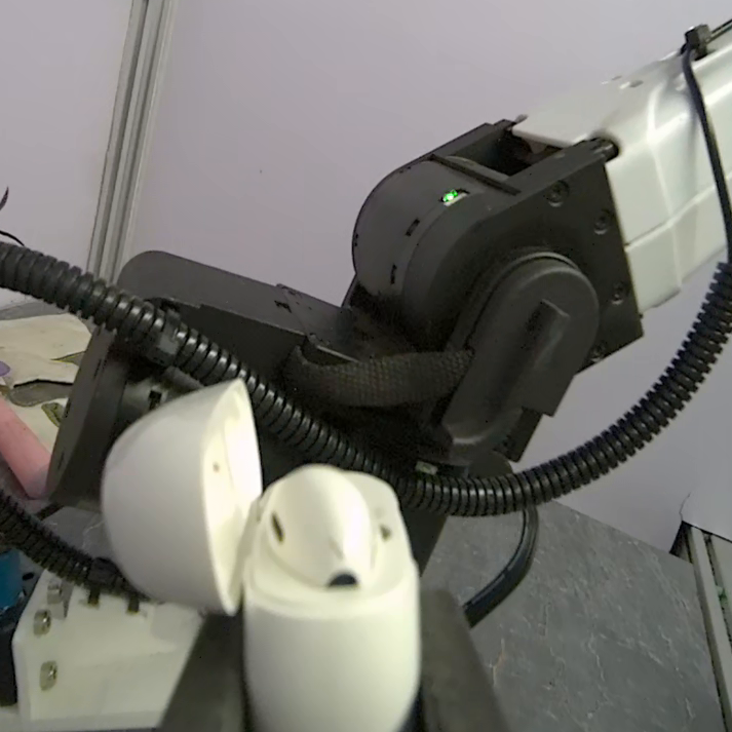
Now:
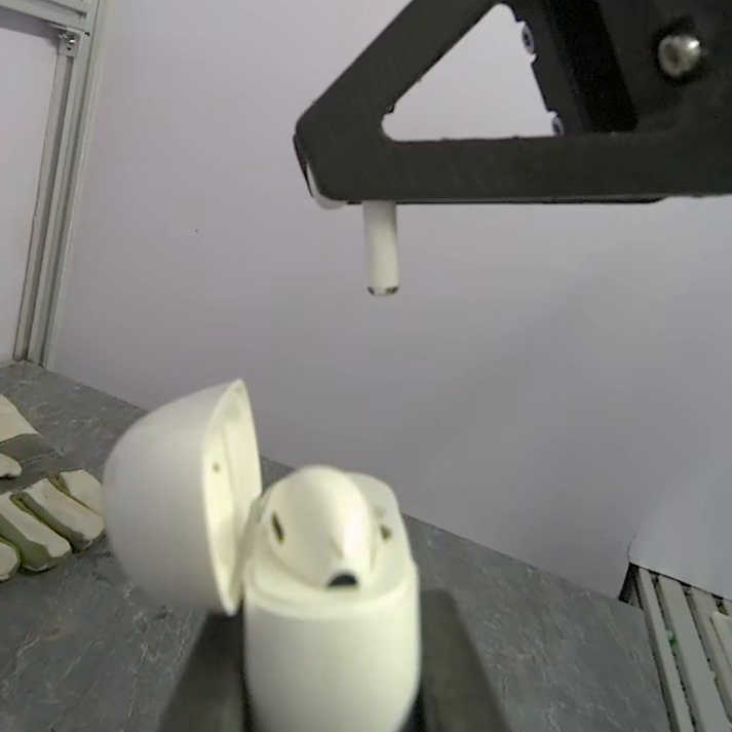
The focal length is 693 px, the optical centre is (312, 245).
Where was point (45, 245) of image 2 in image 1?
[116, 180]
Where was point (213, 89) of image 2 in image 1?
[282, 31]
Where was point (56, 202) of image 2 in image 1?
[128, 138]
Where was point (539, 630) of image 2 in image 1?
[584, 570]
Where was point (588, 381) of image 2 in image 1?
[650, 336]
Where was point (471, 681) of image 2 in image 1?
on the gripper
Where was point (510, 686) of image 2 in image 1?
[551, 615]
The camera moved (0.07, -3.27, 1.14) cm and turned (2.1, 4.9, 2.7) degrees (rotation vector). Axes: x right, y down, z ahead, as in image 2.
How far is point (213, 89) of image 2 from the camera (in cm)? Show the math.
Match in image 1: (282, 31)
Lens distortion: small, but non-square pixels can throw off triangulation
Estimated depth ≈ 80.0 cm
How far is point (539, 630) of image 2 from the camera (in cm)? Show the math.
Match in image 1: (584, 570)
Lens distortion: small, but non-square pixels can throw off triangulation
Estimated depth ≈ 56.3 cm
